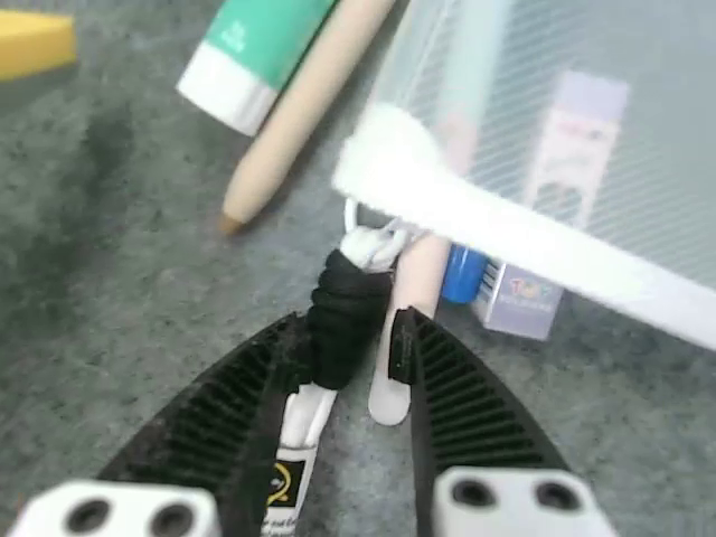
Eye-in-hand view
1. From the viewpoint of this shot, is point (309, 348) under 5.2 centimeters away? Answer yes or no.
no
2. What distance is the pale pen @ (405, 297) from the camera at? In cm, please.
That's 13.0 centimeters.
3. what is distance between the blue-tipped pen @ (459, 273) and the pale pen @ (405, 297)
In cm, please.
They're about 1.5 centimeters apart.
4. Looking at this photo, what's the depth of the blue-tipped pen @ (459, 273)? In cm, please.
The camera is 12.9 centimeters from the blue-tipped pen @ (459, 273).
